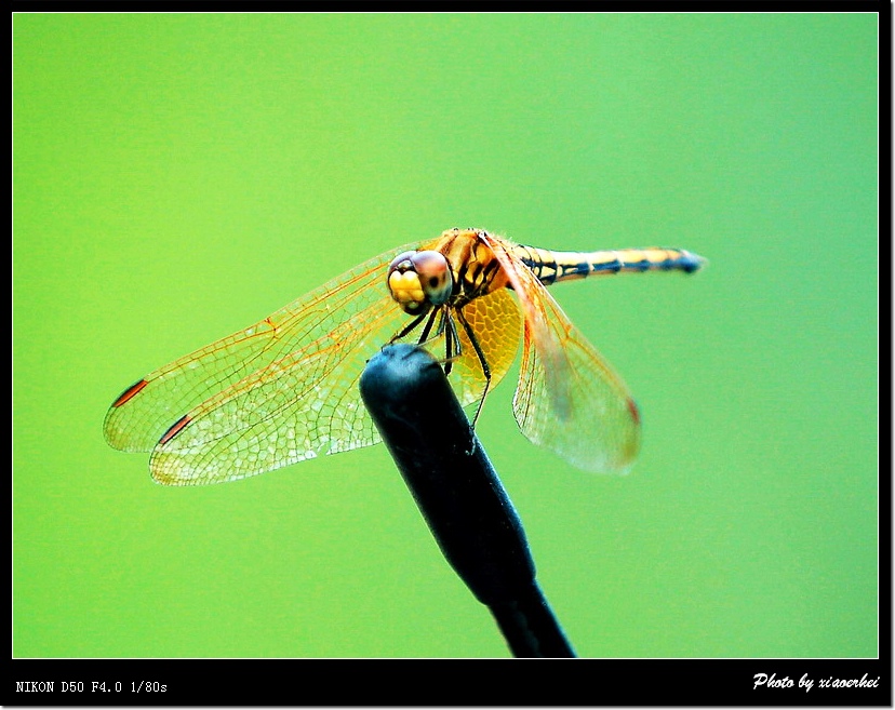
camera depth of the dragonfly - 10.3 cm.
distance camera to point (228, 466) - 10.0 cm.
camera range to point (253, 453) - 10.0 cm.
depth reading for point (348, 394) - 9.9 cm.
